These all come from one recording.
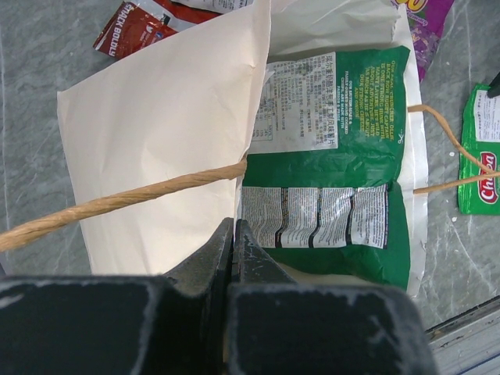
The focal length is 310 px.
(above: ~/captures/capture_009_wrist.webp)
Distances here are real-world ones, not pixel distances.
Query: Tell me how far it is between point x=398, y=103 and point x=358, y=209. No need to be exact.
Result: It's about 88 mm.
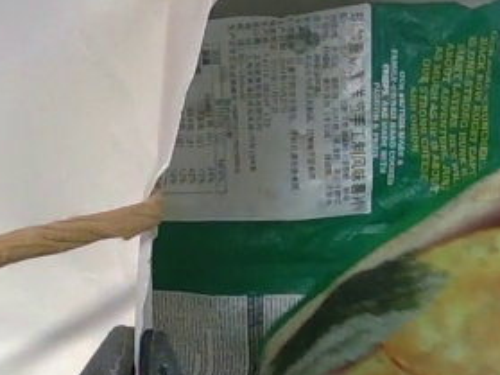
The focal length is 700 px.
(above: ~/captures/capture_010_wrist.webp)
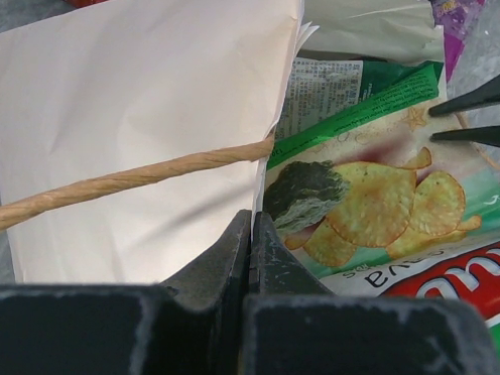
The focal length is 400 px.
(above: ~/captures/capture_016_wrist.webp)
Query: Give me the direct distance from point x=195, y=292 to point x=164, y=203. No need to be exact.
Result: 167 mm
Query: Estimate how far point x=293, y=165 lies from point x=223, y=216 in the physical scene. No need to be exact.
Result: My estimate is 78 mm.
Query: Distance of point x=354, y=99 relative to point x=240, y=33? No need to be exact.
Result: Around 108 mm, point to point.
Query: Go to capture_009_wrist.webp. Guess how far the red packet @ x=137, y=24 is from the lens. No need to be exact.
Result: I'd say 366 mm.
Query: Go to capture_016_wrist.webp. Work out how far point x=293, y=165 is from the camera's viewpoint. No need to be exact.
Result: I'd estimate 271 mm.
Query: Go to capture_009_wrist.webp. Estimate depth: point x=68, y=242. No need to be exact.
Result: The depth is 399 mm.
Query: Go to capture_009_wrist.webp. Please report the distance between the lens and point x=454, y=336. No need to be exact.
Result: The depth is 448 mm.
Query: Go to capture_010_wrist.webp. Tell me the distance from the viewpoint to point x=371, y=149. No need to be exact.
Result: That's 261 mm.
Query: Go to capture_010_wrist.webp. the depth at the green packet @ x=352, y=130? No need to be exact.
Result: 261 mm or so.
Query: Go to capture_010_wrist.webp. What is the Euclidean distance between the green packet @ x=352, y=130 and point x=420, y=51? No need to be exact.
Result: ~35 mm
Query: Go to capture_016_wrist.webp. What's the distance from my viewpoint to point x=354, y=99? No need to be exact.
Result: Estimated at 293 mm.
